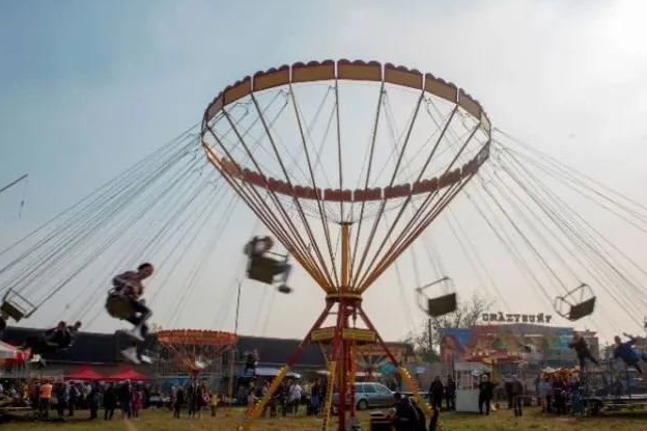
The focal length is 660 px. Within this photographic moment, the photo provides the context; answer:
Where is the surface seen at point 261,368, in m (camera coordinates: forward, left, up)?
(67.64, 6.28, -15.50)

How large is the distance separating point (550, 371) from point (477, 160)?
26.2m

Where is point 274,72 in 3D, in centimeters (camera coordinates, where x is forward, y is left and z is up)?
(1789, 133, 386)

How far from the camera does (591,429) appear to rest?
21.3 meters

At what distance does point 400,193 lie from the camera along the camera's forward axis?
22.1 metres

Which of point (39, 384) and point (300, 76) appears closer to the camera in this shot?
point (300, 76)

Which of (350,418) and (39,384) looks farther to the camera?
(39,384)

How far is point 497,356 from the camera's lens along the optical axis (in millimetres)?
51472

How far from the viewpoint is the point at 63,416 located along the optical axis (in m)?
30.6

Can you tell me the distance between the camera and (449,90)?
18.2 metres

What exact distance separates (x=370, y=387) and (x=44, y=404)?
17.7m

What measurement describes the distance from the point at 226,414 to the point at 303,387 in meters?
20.0

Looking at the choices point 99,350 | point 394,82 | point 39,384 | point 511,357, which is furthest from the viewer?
point 99,350

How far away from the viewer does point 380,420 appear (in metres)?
16.5

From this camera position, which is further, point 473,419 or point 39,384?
point 39,384

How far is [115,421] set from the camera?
28.8 meters

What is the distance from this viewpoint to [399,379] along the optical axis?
5883cm

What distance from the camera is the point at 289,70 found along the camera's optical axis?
701 inches

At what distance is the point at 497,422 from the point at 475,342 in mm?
41020

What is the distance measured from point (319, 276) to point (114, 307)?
240 inches

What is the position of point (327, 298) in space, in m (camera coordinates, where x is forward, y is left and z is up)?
(18.40, -0.10, -2.29)

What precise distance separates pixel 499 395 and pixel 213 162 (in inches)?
1405

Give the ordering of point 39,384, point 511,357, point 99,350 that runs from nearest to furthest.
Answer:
point 39,384, point 511,357, point 99,350
